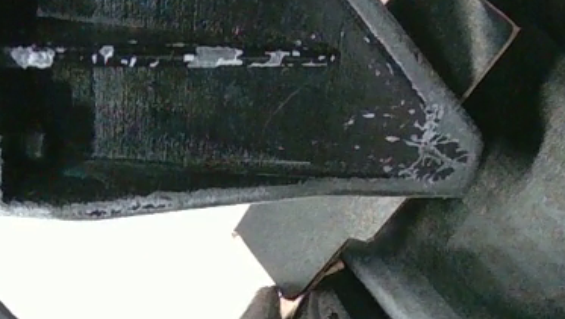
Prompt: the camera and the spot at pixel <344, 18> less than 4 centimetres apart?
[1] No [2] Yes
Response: [1]

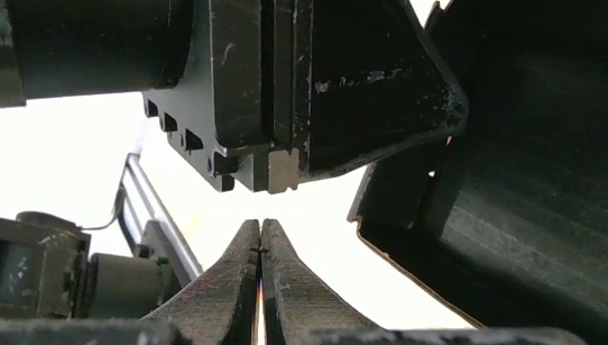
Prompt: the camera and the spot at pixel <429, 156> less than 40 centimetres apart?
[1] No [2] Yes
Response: [2]

